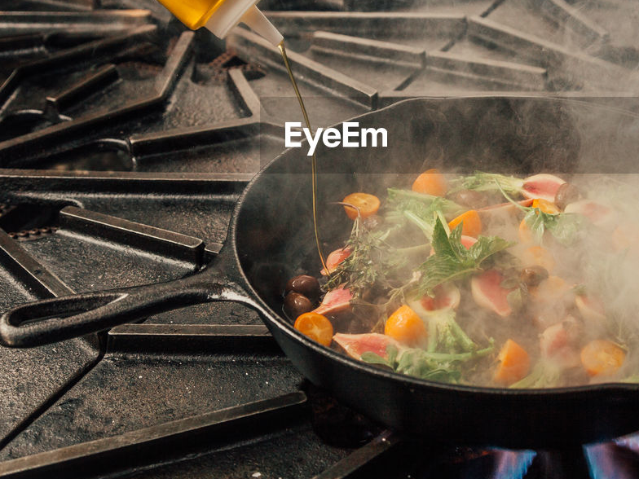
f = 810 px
How far is the pan rim from where the picture was taken?
approx. 0.324 m
Give an estimate of the overall length of the pink sliced vegetable located at <364, 344>.
approx. 0.035 m
Please tell me the depth of the pink sliced vegetable located at <364, 344> as seen from the camera.
approx. 0.424 m
